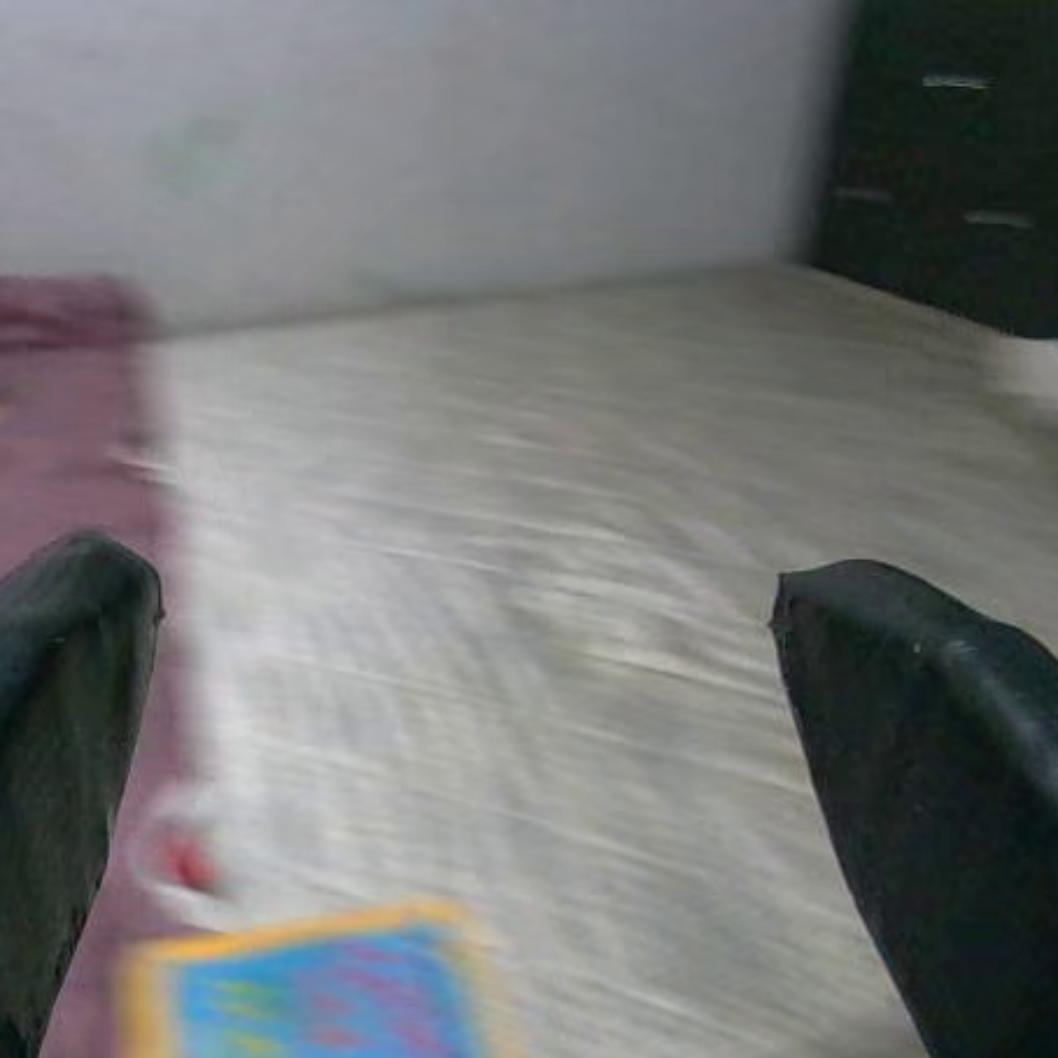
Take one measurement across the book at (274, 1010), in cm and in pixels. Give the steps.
Actual size ≈ 18.8 cm
Opposite edges: (117, 1010), (488, 1010)
Size in the image = 488 − 117 = 371 px
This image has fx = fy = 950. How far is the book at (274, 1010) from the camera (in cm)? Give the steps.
Distance = focal length × actual size ÷ size in the image = 950 × 18.8 ÷ 371 = 48.1 cm
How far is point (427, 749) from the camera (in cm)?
65.8
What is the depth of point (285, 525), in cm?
93.0
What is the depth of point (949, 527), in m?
0.90
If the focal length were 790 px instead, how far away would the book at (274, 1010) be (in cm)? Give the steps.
Distance = focal length × actual size ÷ size in the image = 790 × 18.8 ÷ 371 = 40.0 cm
